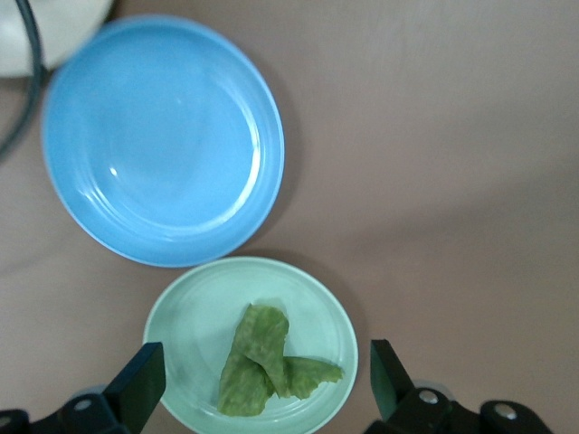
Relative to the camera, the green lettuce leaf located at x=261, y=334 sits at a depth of 11.8in.
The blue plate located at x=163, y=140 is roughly 7.5in across.
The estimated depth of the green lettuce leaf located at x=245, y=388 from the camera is 11.9in.
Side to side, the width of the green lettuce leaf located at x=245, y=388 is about 1.8in.
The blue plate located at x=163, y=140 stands 1.0in high.
